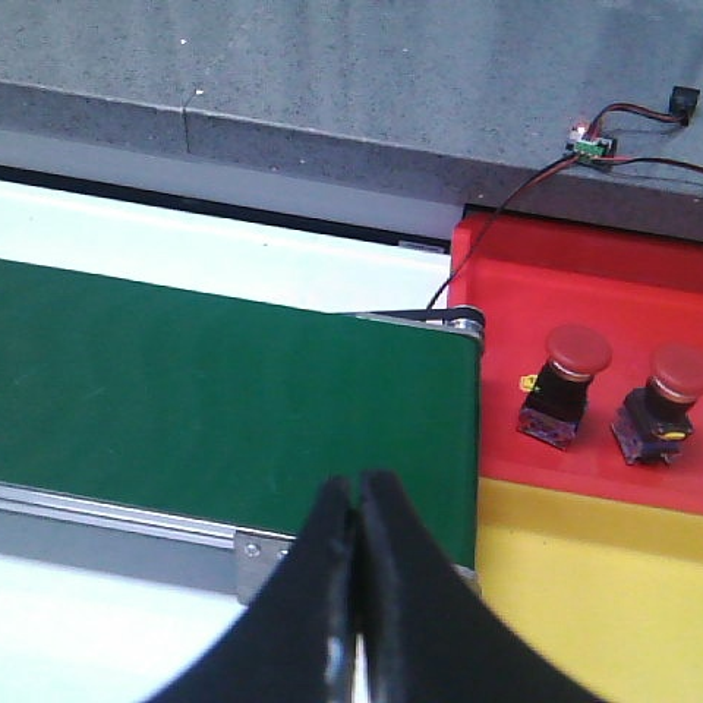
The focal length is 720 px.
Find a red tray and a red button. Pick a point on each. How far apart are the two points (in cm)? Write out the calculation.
Red tray: pixel (539, 274), depth ≈ 58.3 cm
Red button: pixel (579, 347), depth ≈ 41.8 cm
Offset in the image plane ≈ 6.0 cm
Depth offset = 58.3 − 41.8 = 16.5 cm
Total distance = √(offset in the image plane² + depth offset²) = √(6.0² + 16.5²) = 17.6 cm
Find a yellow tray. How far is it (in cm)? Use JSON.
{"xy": [656, 604], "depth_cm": 39.1}
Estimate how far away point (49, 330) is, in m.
0.403
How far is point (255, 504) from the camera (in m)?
0.339
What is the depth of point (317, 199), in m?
0.585
